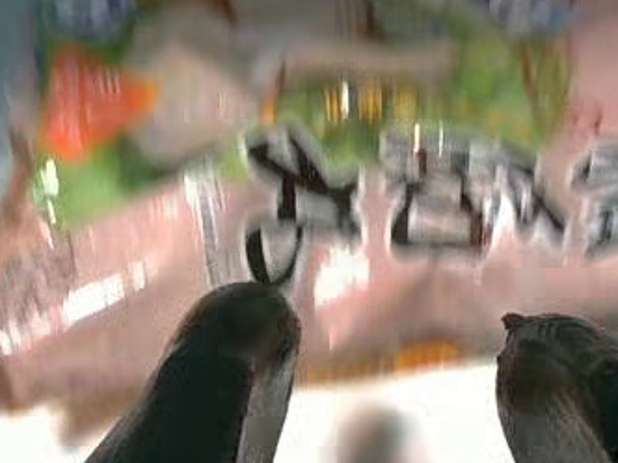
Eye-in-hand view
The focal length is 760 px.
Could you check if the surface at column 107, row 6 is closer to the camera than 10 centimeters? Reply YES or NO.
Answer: NO
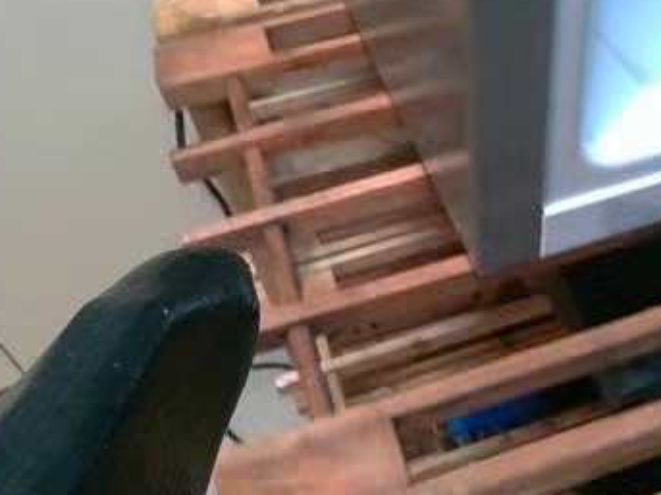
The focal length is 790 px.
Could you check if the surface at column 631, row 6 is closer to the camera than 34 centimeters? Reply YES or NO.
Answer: YES
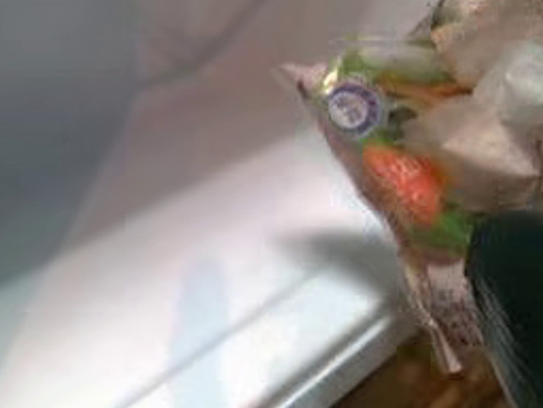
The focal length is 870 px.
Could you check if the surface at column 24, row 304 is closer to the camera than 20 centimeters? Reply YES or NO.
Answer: NO
